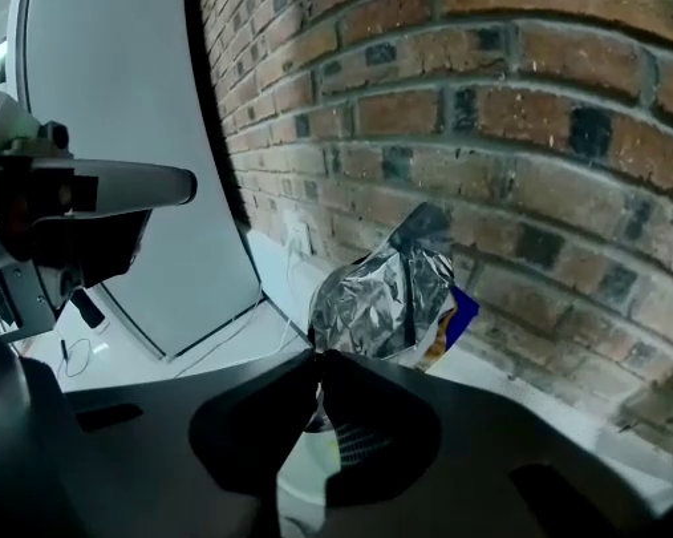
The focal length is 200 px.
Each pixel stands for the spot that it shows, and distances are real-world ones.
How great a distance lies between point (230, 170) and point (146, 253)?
1.354 ft

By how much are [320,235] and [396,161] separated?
0.23 m

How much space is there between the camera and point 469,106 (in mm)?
132

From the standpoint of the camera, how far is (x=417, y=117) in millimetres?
170

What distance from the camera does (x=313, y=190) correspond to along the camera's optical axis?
35.6 centimetres

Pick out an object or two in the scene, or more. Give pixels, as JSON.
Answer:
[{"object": "bag", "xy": [381, 291]}]

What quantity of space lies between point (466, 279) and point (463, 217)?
0.08 metres

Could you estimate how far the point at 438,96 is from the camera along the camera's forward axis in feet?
0.47

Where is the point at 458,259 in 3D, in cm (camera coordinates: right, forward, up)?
(14.9, 22.5, 0.9)

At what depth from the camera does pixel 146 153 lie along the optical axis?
1.208ft

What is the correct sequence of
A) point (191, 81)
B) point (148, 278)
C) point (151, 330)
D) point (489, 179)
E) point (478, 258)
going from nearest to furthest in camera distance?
point (489, 179)
point (478, 258)
point (191, 81)
point (148, 278)
point (151, 330)

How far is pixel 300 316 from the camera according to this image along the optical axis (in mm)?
678

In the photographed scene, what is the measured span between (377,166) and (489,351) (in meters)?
0.30

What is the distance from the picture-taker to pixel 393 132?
0.20 metres

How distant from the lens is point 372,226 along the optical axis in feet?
0.99

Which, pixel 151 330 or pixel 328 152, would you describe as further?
pixel 151 330

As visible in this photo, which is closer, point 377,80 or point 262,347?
point 377,80

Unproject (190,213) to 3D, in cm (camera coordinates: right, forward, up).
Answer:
(-47.0, 53.5, 17.4)
